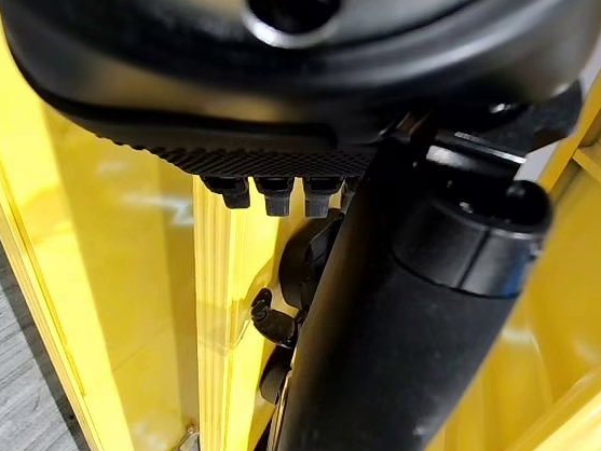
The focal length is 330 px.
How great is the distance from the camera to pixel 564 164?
1.585ft

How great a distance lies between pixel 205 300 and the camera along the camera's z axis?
40.9 centimetres

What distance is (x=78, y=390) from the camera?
0.757 metres

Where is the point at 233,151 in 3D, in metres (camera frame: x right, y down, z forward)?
(-0.016, -0.017, 0.077)

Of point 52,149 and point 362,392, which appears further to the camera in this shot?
point 52,149

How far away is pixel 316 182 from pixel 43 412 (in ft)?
3.643

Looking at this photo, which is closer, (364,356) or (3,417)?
(364,356)

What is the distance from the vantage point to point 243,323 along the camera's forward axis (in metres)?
0.441

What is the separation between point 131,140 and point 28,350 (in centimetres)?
98.4

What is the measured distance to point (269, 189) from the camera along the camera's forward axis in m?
0.167

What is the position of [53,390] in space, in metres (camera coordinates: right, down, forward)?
(-0.654, 0.436, 0.862)

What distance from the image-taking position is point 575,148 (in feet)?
1.566

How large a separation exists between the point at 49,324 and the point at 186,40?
0.838 m

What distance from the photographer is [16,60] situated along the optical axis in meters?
0.051

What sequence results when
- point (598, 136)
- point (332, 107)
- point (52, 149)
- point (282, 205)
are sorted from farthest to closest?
point (52, 149), point (598, 136), point (282, 205), point (332, 107)

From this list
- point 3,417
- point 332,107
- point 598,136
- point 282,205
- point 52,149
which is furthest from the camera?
point 3,417

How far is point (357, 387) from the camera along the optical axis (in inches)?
2.58

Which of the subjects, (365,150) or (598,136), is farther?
(598,136)

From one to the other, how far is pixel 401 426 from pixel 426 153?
0.054 m

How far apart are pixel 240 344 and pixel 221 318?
0.243ft

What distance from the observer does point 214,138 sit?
61 mm

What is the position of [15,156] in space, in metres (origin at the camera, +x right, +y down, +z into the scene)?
(-0.448, -0.107, 0.524)
